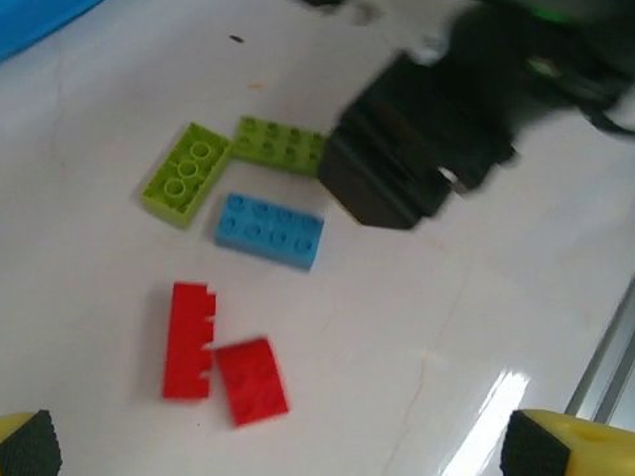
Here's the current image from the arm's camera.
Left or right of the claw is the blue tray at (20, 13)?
Left.
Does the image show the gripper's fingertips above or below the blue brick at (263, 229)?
Below.
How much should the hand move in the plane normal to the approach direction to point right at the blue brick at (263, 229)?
6 mm left, 57 mm down.
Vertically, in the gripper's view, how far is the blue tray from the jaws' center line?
64 mm up.
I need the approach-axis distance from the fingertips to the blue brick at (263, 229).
Approx. 220 mm.
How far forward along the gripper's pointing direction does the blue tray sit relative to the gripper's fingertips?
Approx. 295 mm.
